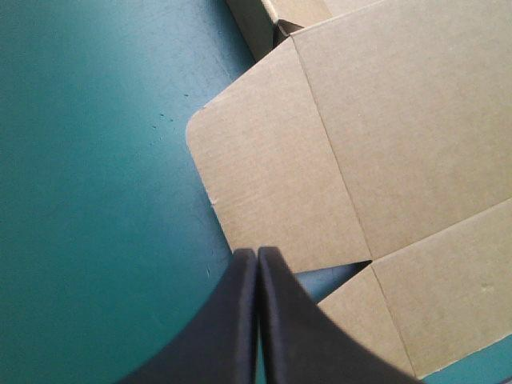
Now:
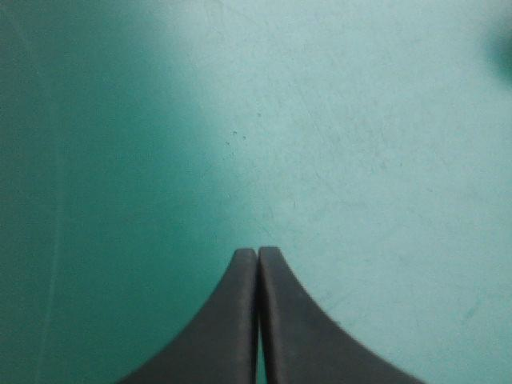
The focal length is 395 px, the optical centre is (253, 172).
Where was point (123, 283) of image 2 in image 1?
[51, 282]
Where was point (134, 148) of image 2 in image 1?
[49, 135]
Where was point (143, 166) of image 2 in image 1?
[62, 154]
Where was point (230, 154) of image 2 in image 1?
[158, 138]
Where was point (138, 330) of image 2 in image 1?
[71, 327]
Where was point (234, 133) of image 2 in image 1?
[161, 115]
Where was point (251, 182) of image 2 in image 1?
[181, 168]
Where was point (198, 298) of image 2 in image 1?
[132, 291]
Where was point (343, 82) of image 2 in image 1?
hidden
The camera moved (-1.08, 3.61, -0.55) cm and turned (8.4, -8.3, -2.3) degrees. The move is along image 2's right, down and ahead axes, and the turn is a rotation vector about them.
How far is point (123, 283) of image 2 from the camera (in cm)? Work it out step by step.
In image 1: (51, 282)
Lens distortion: small
Without the rotation = (51, 282) rotated by (-8.4, 8.3, 2.3) degrees = (105, 331)
Parallax in y = 331 - 283 = 48 px
Pixels from centre = 331 - 172 = 159 px
Depth = (focal length · move down - pixels from centre · move ahead) / parallax = (395 · 3.61 - 159 · (-0.55)) / 48 = (1425.95 - (-87.45)) / 48 = 1513.4 / 48 = 31.5 cm
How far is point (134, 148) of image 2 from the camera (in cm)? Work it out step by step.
In image 1: (49, 135)
Lens distortion: small
Without the rotation = (49, 135) rotated by (-8.4, 8.3, 2.3) degrees = (118, 187)
Parallax in y = 187 - 148 = 39 px
Pixels from centre = 187 - 172 = 15 px
Depth = (focal length · move down - pixels from centre · move ahead) / parallax = (395 · 3.61 - 15 · (-0.55)) / 39 = (1425.95 - (-8.25)) / 39 = 1434.2 / 39 = 36.8 cm
